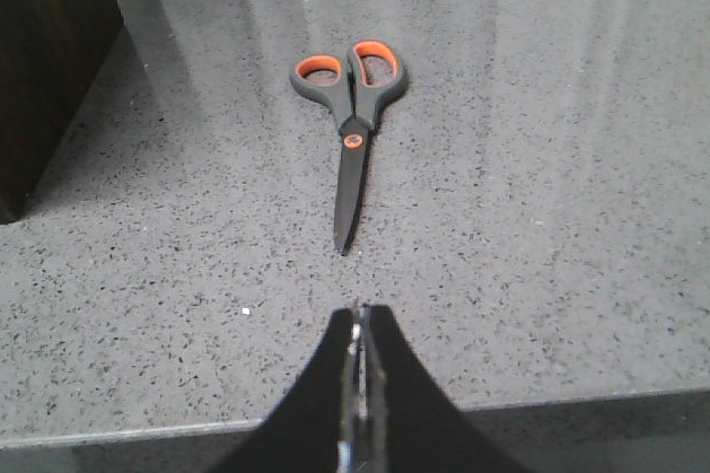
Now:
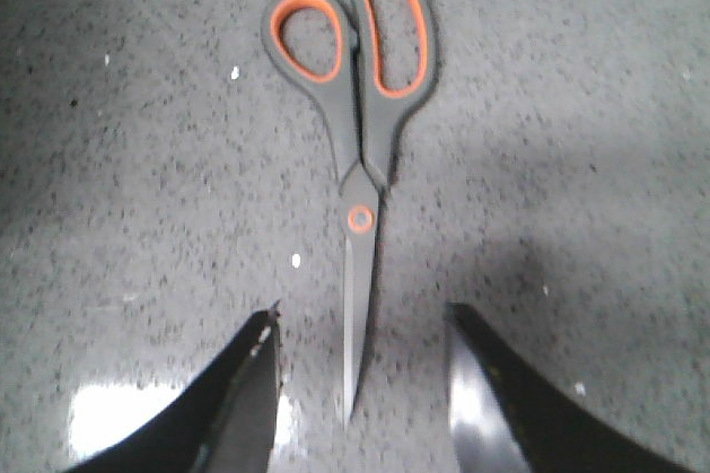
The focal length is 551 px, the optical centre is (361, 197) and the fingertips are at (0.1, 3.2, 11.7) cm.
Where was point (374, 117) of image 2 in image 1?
[362, 96]
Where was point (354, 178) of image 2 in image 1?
[349, 124]
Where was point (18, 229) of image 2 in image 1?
[106, 176]
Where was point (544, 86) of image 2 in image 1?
[482, 84]
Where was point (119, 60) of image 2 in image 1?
[195, 100]
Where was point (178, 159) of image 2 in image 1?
[227, 136]
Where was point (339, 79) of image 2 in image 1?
[339, 83]
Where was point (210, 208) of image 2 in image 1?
[246, 155]
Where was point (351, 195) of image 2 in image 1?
[347, 131]
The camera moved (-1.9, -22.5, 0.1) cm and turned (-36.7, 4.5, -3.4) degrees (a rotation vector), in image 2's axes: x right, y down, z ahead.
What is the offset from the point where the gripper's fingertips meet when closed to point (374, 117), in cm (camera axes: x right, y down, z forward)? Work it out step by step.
In image 1: (362, 96)
Lens distortion: small
With the camera's turn undone = (362, 96) rotated by (36.7, -4.5, 3.4) degrees = (330, -398)
Disparity in y = -398 - 117 = -515 px
Pixels from centre = -398 - 197 = -595 px
Depth = (focal length * move down - pixels from centre * move ahead) / disparity = (551 * (-22.5) - (-595) * 0.1) / (-515) = (-12397.5 - (-59.5)) / (-515) = -12338 / (-515) = 24.0 cm
Right of the camera = (x - centre x) * depth / focal length = (374 - 361) * 24.0 / 551 = 0.6 cm
Down from the camera = (y - centre y) * depth / focal length = (117 - 197) * 24.0 / 551 = -3.5 cm
From the fingertips = (right, down, depth) - fingertips = (0.6, -3.5, 24.0) - (0.1, 3.2, 11.7) = (0.5, -6.7, 12.3) cm
Between the fingers? no
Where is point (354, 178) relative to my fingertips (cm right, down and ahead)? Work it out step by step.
In image 1: (349, 124)
Lens distortion: small
With the camera's turn undone = (349, 124) rotated by (36.7, -4.5, 3.4) degrees = (310, -344)
Disparity in y = -344 - 178 = -522 px
Pixels from centre = -344 - 197 = -541 px
Depth = (focal length * move down - pixels from centre * move ahead) / disparity = (551 * (-22.5) - (-541) * 0.1) / (-522) = (-12397.5 - (-54.1)) / (-522) = -12343.4 / (-522) = 23.6 cm
Right of the camera = (x - centre x) * depth / focal length = (354 - 361) * 23.6 / 551 = -0.3 cm
Down from the camera = (y - centre y) * depth / focal length = (178 - 197) * 23.6 / 551 = -0.8 cm
From the fingertips = (right, down, depth) - fingertips = (-0.3, -0.8, 23.6) - (0.1, 3.2, 11.7) = (-0.4, -4.0, 11.9) cm
Between the fingers? no
